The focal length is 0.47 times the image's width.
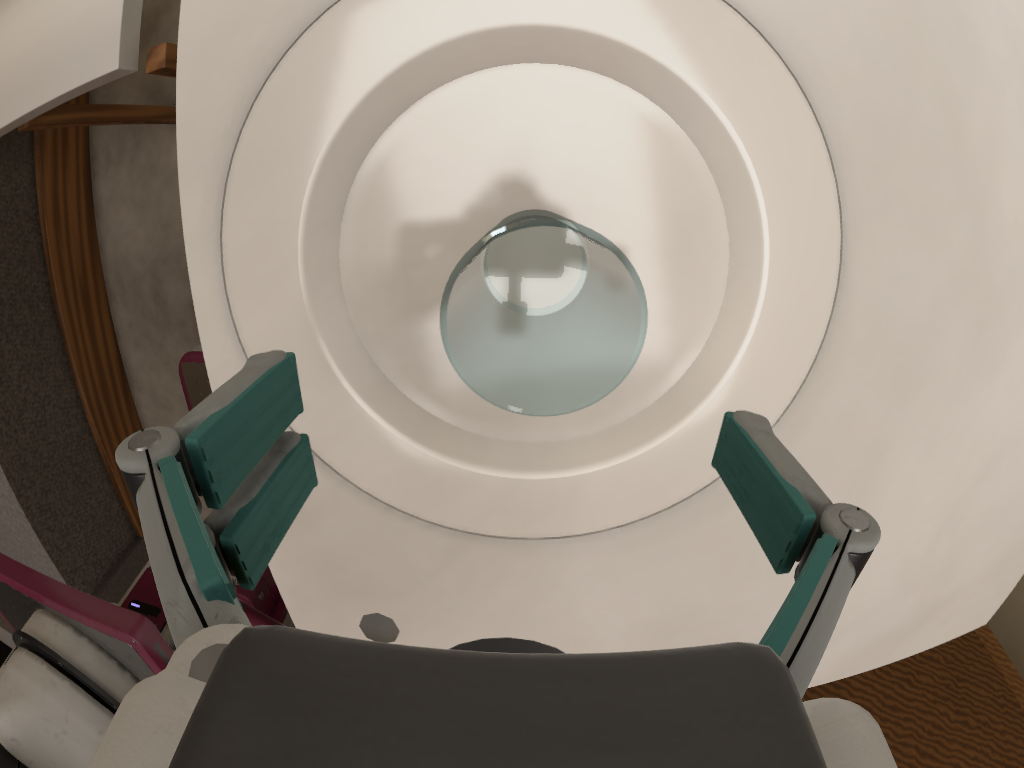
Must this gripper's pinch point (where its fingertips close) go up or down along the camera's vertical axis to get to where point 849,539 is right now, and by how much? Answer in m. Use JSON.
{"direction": "down", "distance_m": 0.018}

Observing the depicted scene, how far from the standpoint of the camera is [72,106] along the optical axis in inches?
18.20

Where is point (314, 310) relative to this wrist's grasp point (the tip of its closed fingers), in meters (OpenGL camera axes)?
(-0.096, 0.049, -0.086)

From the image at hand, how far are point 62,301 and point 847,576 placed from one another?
1403mm

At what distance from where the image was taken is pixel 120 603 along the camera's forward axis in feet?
1.27

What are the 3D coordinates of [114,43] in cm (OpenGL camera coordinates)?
(-47.6, 40.8, -32.6)

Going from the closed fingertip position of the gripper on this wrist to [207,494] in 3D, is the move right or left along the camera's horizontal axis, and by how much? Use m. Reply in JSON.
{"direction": "left", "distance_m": 0.064}

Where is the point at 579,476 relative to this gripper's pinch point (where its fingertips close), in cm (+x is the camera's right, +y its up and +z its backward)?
(3.7, -3.7, -12.4)

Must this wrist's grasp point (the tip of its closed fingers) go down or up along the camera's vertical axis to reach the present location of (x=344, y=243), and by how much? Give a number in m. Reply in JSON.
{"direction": "up", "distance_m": 0.080}

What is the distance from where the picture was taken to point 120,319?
1.00 m

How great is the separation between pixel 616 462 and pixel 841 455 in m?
0.17

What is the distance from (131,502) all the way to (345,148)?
1452 mm

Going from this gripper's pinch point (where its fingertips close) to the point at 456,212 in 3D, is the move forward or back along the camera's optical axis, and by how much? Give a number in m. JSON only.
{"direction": "forward", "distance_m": 0.074}

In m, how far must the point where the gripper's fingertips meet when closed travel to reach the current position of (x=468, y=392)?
0.12

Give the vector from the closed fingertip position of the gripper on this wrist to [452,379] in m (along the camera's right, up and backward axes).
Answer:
(-0.030, 0.016, -0.111)

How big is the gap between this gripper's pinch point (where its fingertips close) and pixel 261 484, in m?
0.07

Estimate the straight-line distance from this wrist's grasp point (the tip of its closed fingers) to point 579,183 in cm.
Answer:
12.7

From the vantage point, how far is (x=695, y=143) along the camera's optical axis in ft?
0.62

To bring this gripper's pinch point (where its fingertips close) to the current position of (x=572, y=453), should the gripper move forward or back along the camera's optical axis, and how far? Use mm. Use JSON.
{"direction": "forward", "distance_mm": 124}

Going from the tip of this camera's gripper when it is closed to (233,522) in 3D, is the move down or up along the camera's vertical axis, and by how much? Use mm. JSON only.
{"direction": "down", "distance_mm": 19}
